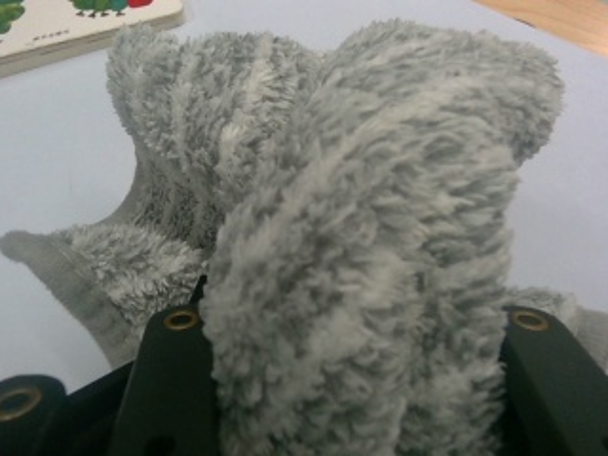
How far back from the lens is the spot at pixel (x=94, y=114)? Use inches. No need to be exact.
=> 11 in or so.
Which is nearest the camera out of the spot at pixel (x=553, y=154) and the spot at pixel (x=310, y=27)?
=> The nearer one is the spot at pixel (x=553, y=154).
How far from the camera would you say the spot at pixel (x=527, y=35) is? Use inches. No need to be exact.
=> I'd estimate 12 in.
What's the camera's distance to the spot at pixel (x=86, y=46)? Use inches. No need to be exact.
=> About 12 in from the camera.
